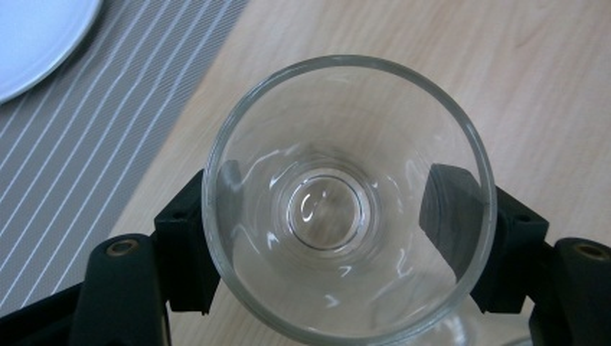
Query: What distance is the placemat @ (87, 144) from the camera at?
A: 0.21 metres B: 0.40 metres C: 0.78 metres D: 0.11 metres
Result: A
Query: please estimate depth for point (391, 35)
A: 0.45 metres B: 0.21 metres
Result: B
Query: does the white plate @ (32, 36) sit closer to the lens than point (523, 222) does
A: No B: Yes
Result: A
Query: What's the camera's distance to point (130, 117)?
A: 0.21 metres B: 0.40 metres
Result: A
